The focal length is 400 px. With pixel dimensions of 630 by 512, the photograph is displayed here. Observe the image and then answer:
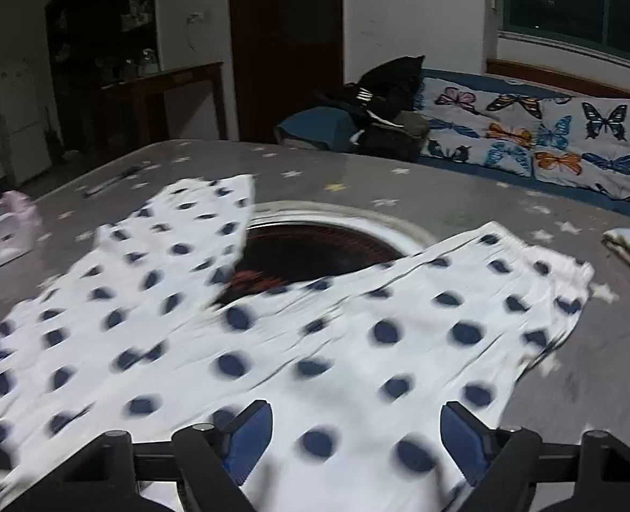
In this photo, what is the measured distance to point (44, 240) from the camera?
451 millimetres

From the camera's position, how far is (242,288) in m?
0.32

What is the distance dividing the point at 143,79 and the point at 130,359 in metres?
2.44

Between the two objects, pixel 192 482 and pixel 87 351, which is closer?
pixel 192 482

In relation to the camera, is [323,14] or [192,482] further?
[323,14]

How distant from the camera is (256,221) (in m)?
0.42

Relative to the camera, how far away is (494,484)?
0.06 meters

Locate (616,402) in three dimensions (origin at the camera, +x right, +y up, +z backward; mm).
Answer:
(185, -84, -182)

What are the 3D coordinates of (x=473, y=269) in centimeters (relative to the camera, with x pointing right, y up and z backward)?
(12.7, -0.9, -30.7)

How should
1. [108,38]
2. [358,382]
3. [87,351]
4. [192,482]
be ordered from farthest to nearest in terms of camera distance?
[108,38]
[87,351]
[358,382]
[192,482]

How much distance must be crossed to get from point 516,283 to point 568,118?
1.62m

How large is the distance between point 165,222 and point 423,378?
1.087ft

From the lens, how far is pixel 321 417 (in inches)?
7.82

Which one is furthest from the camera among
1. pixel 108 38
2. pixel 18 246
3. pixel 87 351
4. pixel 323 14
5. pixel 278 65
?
pixel 108 38

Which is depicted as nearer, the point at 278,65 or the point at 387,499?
the point at 387,499

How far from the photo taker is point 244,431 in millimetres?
101

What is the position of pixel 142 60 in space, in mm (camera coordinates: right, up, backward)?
(-1334, 1523, -2608)

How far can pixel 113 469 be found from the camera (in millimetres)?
63

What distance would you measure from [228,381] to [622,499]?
8.40 inches

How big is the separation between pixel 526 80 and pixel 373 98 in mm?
953

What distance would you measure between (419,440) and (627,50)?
283.5 centimetres

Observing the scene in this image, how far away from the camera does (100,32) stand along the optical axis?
3.11 m

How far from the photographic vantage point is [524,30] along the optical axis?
2.05 meters
